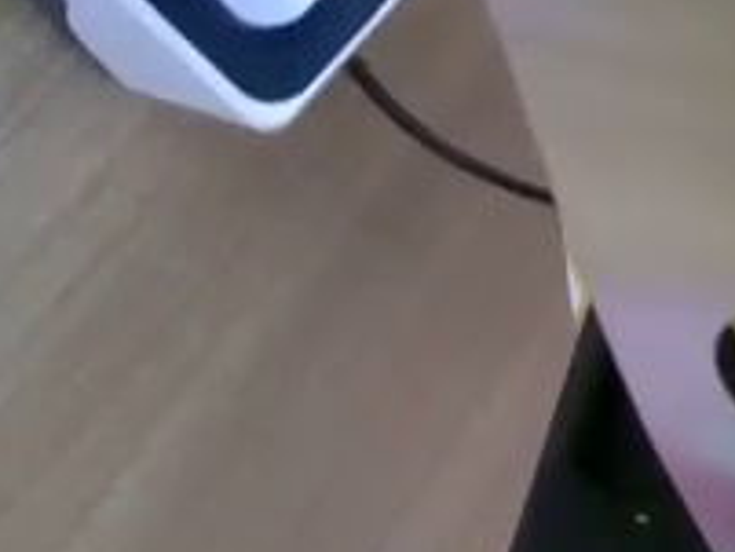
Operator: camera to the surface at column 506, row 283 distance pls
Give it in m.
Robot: 0.405 meters
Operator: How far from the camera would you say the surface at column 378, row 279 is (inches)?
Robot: 14.8 inches
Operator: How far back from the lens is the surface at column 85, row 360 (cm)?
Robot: 33.3 centimeters
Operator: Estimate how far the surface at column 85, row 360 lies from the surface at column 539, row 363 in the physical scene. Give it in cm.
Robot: 15.7 centimeters
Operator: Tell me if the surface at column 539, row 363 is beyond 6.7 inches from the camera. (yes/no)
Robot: yes
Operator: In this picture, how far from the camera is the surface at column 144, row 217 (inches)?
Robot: 12.9 inches
